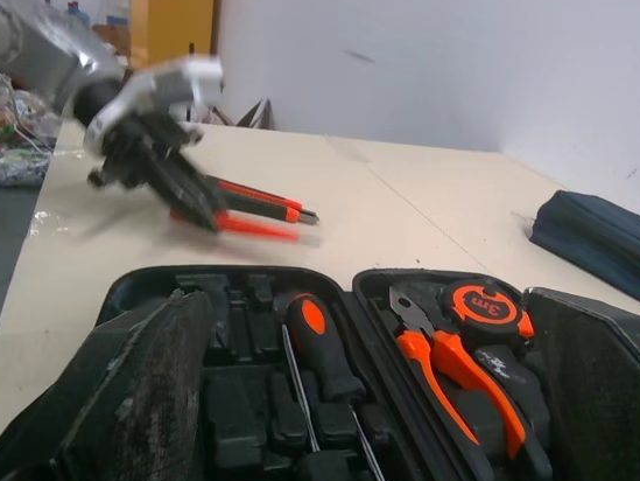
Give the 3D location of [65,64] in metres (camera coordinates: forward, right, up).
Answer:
(0.330, -0.178, 0.123)

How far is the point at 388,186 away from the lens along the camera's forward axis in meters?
0.61

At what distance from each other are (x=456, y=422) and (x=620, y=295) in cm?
34.2

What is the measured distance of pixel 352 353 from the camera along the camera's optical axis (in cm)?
25.9

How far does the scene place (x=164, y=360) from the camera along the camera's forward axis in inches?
2.85

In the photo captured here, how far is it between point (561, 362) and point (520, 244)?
48.7 cm

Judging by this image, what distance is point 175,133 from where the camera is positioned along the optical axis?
1.136 feet

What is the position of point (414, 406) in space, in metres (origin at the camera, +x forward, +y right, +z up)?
(0.225, 0.047, -0.083)

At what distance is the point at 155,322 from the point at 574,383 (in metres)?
0.07

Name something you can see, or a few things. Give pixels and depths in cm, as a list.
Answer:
- case [236, 423]: 20.3 cm

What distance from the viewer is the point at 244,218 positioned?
0.45 meters

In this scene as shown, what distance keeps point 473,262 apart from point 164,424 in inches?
17.00

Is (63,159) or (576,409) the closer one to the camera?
(576,409)

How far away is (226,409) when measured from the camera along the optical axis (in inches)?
8.20

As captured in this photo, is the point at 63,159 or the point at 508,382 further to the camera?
the point at 63,159

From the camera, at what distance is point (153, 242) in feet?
1.19

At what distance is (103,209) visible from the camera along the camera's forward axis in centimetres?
39.4
